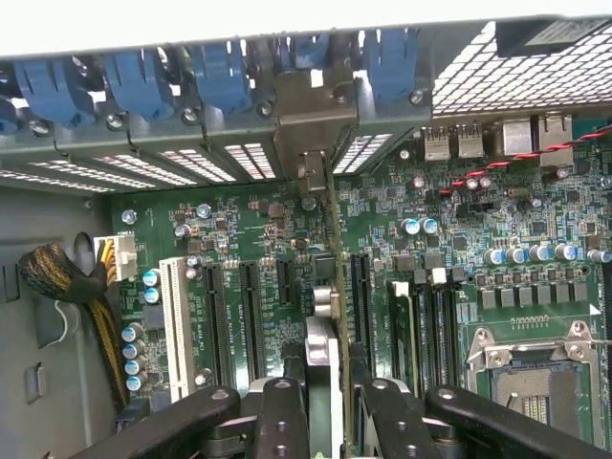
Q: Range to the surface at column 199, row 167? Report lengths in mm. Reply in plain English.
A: From the look of it, the surface at column 199, row 167 is 149 mm from the camera.
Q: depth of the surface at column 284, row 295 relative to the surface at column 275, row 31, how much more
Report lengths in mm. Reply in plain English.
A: How much farther the surface at column 284, row 295 is than the surface at column 275, row 31 from the camera: 146 mm.
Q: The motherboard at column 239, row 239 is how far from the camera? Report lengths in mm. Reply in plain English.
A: The motherboard at column 239, row 239 appears at a camera distance of 211 mm.
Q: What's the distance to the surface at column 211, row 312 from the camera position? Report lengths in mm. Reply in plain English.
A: Relative to the camera, the surface at column 211, row 312 sits at a depth of 208 mm.
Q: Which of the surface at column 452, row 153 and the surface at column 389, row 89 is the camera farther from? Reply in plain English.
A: In terms of distance to the camera, between the surface at column 452, row 153 and the surface at column 389, row 89 the larger belongs to the surface at column 452, row 153.
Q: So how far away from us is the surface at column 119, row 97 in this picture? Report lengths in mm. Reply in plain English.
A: Seen from the camera, the surface at column 119, row 97 lies at a depth of 88 mm.
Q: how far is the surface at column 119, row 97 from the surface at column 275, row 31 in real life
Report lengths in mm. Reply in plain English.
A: A string stretched from the surface at column 275, row 31 to the surface at column 119, row 97 would measure 48 mm.
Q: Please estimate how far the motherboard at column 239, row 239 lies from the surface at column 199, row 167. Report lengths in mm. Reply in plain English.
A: The direct distance between the motherboard at column 239, row 239 and the surface at column 199, row 167 works out to 68 mm.
